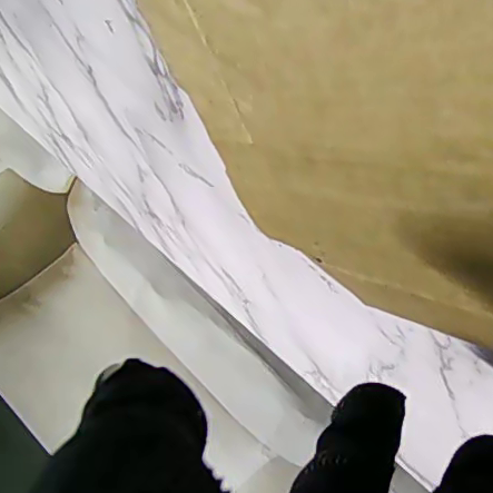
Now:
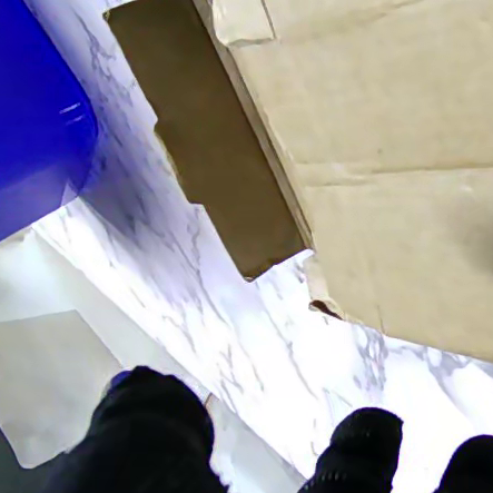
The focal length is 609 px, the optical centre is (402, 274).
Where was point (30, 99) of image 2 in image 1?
out of view
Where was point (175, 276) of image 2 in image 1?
out of view
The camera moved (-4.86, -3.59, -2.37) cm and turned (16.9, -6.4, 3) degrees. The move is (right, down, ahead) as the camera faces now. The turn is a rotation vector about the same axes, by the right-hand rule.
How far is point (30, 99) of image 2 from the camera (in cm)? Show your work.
In image 1: out of view, so can't triangulate
Depth by eye ~ 29.8 cm
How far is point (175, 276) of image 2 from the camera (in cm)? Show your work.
In image 1: out of view, so can't triangulate
Depth by eye ~ 37.8 cm
